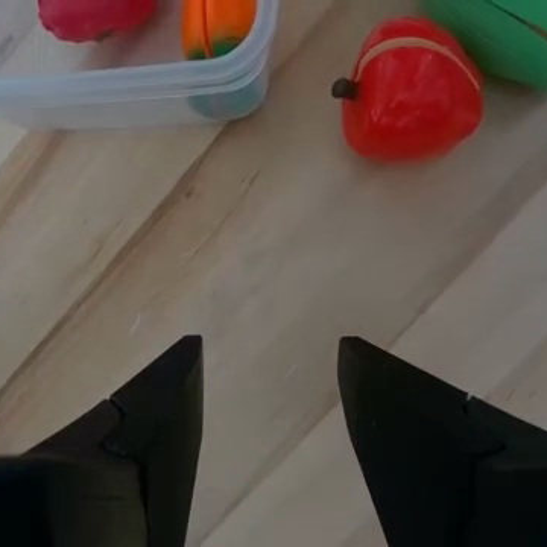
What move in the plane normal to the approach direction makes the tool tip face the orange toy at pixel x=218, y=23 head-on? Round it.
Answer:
1 inch left, 3 inches up
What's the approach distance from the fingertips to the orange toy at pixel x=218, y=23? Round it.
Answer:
6 inches
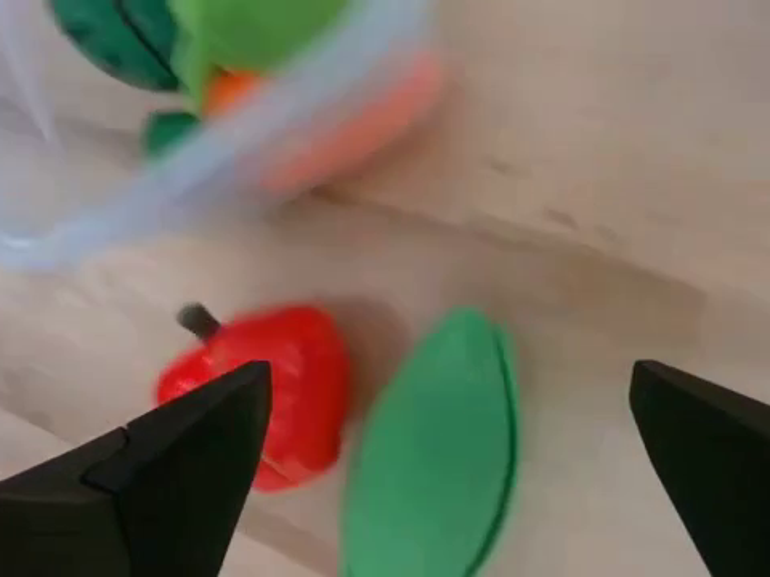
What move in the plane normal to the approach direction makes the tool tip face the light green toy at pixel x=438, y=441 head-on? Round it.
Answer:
0 inches left, 1 inch down
